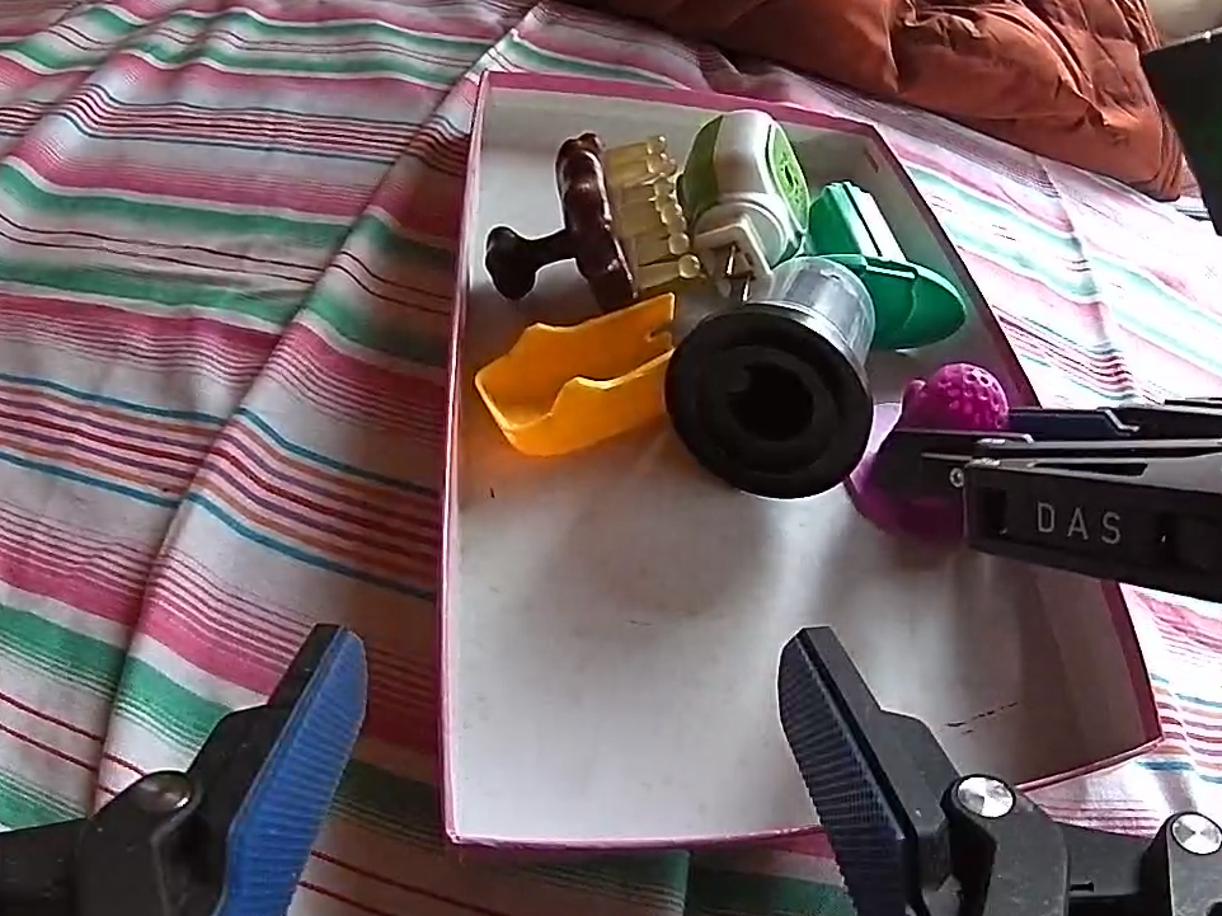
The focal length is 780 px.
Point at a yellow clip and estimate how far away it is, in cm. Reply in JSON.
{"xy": [564, 388], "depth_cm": 20.1}
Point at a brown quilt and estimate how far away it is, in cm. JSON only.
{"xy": [1009, 20], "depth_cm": 42.5}
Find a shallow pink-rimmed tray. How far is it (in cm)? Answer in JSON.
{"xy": [621, 600], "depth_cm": 19.9}
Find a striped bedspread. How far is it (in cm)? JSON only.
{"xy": [50, 308], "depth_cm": 24.2}
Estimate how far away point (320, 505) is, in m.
0.207
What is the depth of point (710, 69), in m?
0.420
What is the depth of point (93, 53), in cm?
36.5
